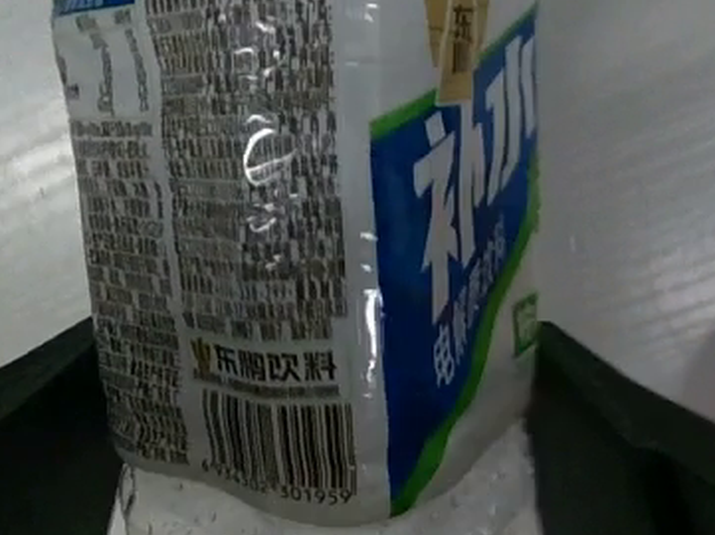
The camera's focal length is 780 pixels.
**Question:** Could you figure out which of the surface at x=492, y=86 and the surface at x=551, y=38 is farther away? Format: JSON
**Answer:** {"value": "surface at x=551, y=38"}

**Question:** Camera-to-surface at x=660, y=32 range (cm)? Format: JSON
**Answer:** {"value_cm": 15.3}

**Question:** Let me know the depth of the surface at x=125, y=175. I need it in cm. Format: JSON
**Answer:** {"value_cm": 10.5}

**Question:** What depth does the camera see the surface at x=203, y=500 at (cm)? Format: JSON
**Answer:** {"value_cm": 11.5}

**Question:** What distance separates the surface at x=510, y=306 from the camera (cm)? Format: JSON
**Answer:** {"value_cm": 11.6}

